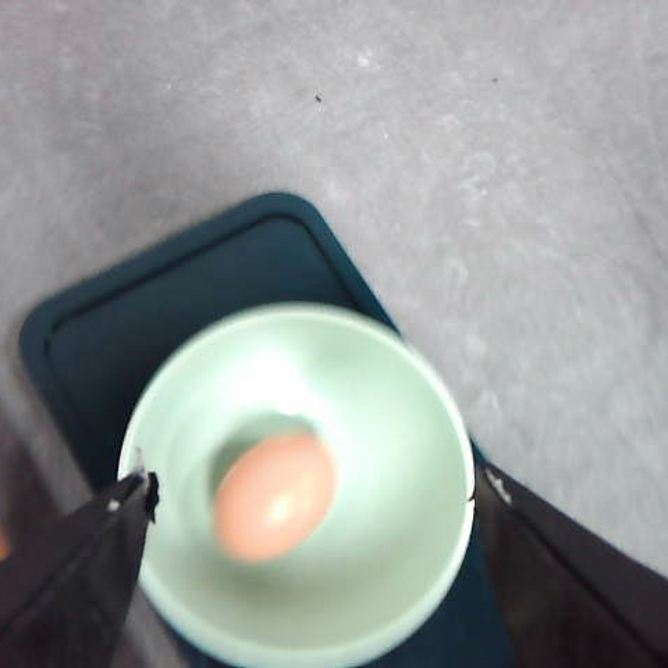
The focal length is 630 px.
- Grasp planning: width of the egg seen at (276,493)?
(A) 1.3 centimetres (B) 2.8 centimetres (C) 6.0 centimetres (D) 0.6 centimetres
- C
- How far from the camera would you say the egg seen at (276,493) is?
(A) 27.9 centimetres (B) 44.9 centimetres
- A
